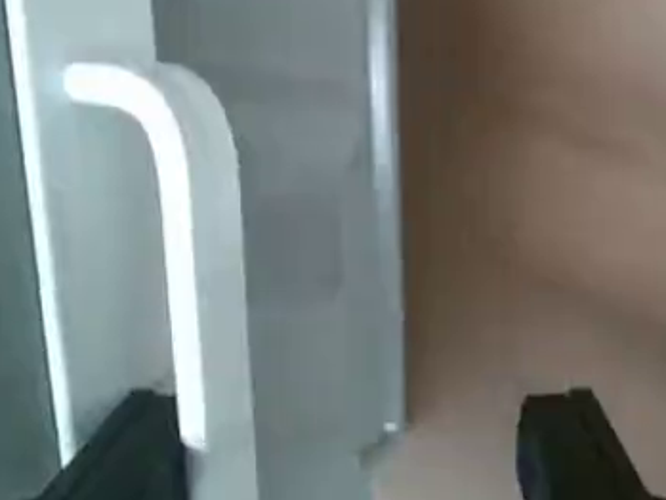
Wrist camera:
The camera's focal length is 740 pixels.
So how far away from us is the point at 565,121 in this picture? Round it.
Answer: 34 cm
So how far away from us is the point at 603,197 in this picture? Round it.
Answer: 34 cm
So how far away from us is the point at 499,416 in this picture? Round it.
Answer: 41 cm
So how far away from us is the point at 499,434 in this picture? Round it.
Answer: 42 cm
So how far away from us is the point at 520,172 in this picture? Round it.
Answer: 37 cm
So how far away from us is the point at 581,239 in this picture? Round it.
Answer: 35 cm
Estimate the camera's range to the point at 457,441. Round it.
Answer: 44 cm
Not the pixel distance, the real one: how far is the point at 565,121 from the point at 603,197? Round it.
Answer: 4 cm
